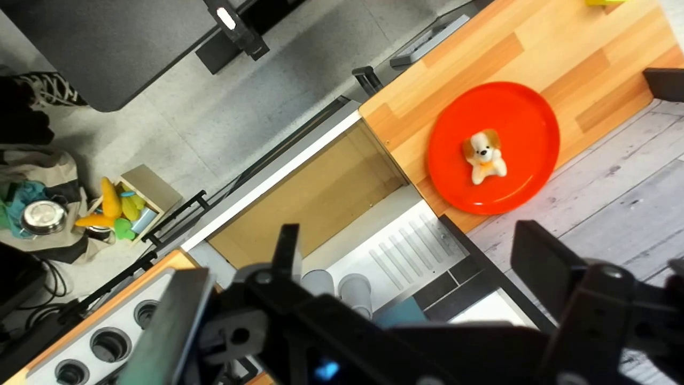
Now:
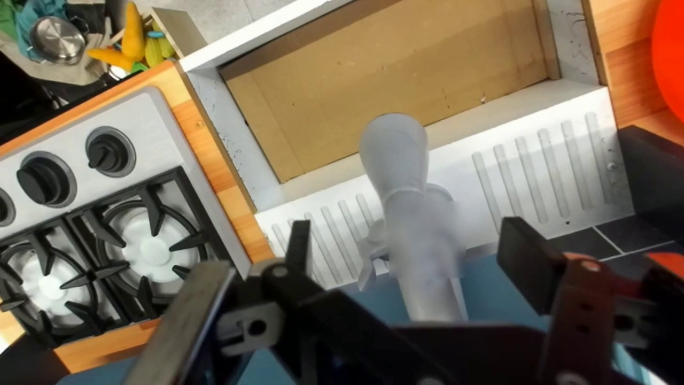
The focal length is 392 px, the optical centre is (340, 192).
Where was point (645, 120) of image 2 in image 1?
[448, 210]
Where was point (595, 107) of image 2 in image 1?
[423, 209]
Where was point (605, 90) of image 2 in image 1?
[423, 200]
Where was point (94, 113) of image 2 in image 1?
[134, 294]
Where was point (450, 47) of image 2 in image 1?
[341, 183]
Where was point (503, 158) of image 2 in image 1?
[386, 248]
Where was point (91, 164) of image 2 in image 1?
[142, 327]
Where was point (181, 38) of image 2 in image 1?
[146, 189]
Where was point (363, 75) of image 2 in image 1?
[294, 212]
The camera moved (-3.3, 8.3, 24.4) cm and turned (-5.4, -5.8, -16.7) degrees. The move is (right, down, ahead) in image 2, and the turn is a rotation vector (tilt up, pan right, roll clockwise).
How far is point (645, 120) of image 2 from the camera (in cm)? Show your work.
Same point in image 1: (448, 210)
Lens distortion: small
With the camera's turn undone = (448, 210) rotated by (5.4, 5.8, 16.7) degrees = (486, 211)
Shift in x = 486 − 645 = -159 px
Pixels from centre = 486 − 340 = 146 px
Depth = (focal length × move right − pixels from centre × move ahead) ÷ shift = (392 × (-3.3) − 146 × 24.4) ÷ (-159) = (-1293.6 − 3562.4) ÷ (-159) = -4856 ÷ (-159) = 30.5 cm
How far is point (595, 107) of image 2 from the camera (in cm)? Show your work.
Same point in image 1: (423, 209)
Lens distortion: small
With the camera's turn undone = (423, 209) rotated by (5.4, 5.8, 16.7) degrees = (461, 202)
Shift in x = 461 − 595 = -134 px
Pixels from centre = 461 − 340 = 121 px
Depth = (focal length × move right − pixels from centre × move ahead) ÷ shift = (392 × (-3.3) − 121 × 24.4) ÷ (-134) = (-1293.6 − 2952.4) ÷ (-134) = -4246 ÷ (-134) = 31.7 cm
